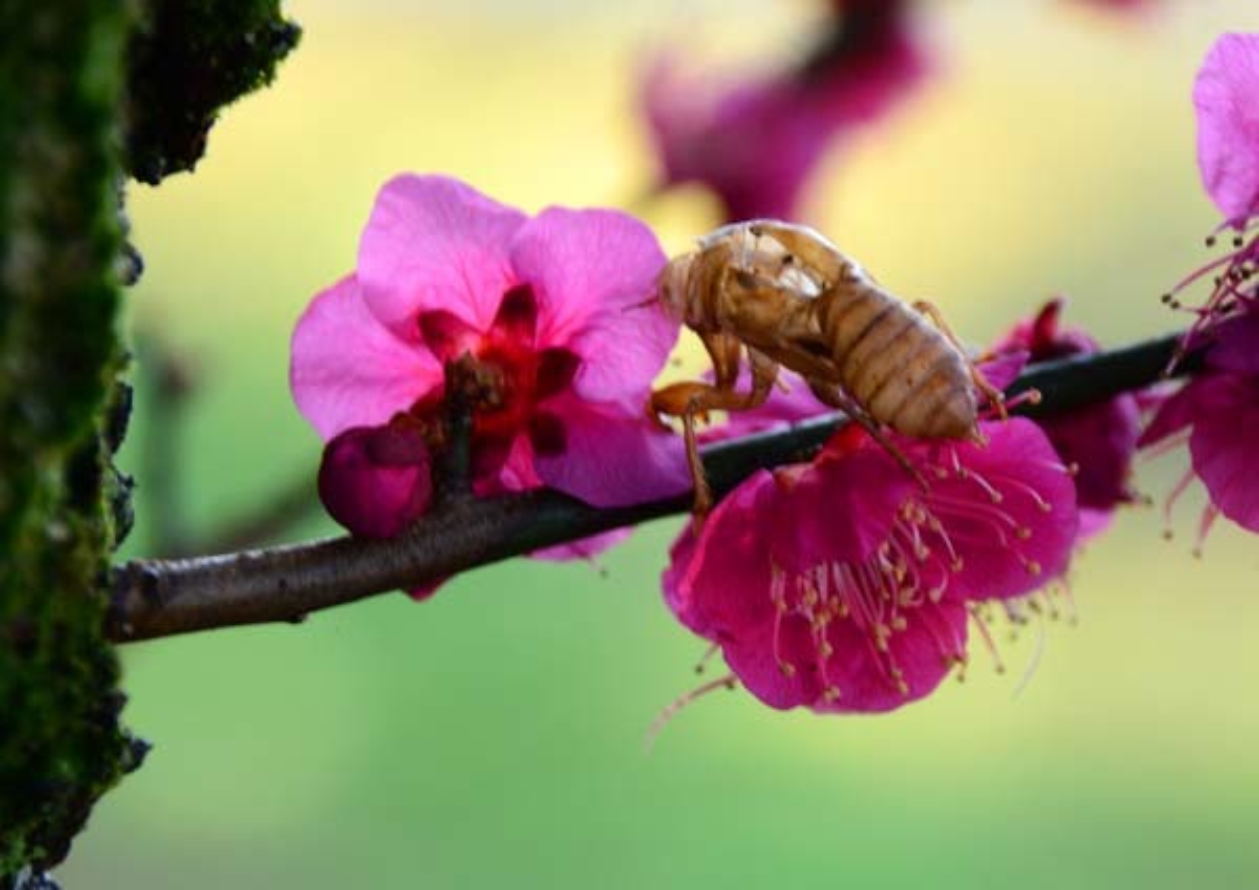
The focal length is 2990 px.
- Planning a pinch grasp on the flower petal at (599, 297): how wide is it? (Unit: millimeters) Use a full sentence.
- Measured across, the flower petal at (599, 297) comes to 10 mm.
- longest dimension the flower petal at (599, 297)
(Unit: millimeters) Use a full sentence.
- The longest measurement of the flower petal at (599, 297) is around 14 mm.
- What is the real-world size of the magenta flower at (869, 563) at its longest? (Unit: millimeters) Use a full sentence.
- In real life, the magenta flower at (869, 563) is about 28 mm long.
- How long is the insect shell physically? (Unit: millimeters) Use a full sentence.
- The true length of the insect shell, not its pixel size, is 21 mm.
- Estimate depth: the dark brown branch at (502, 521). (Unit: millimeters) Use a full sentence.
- From the look of it, the dark brown branch at (502, 521) is 195 mm from the camera.
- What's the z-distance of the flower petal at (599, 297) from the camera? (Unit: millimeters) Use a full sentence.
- The distance from the camera to the flower petal at (599, 297) is 208 mm.
